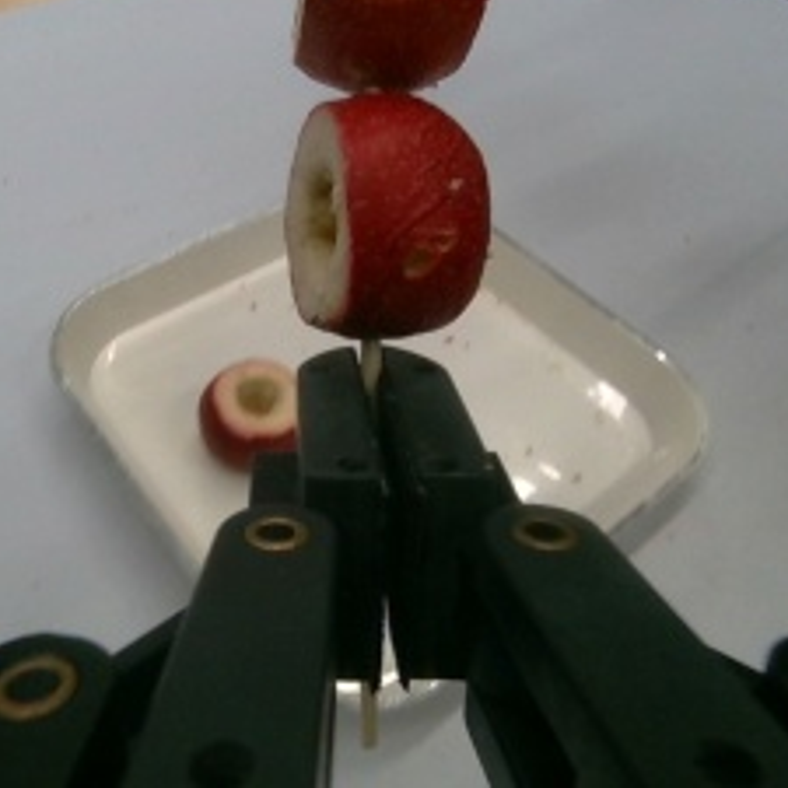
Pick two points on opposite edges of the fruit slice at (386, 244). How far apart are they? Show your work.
True span ≈ 2.3 cm
Endpoints: (386, 96), (386, 334)
Apparent span = 334 − 96 = 238 px
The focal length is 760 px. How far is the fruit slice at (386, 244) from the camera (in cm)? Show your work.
Depth = focal length × true span / apparent span = 760 × 2.3 / 238 = 7.3 cm
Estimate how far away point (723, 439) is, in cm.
23.0
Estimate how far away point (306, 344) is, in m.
0.244
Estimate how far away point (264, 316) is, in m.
0.251
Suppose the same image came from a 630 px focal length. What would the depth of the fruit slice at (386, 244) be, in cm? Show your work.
Depth = focal length × true span / apparent span = 630 × 2.3 / 238 = 6.1 cm
